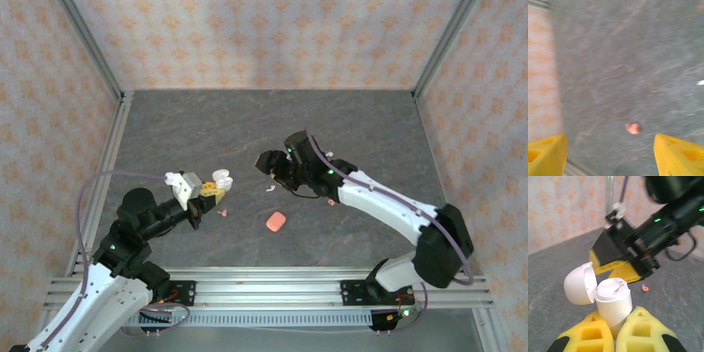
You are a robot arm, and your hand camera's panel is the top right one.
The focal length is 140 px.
the pink earbud located at 633,127 left/right of gripper	right
the pink earbud located at 633,127 distance along gripper axis	0.164 m
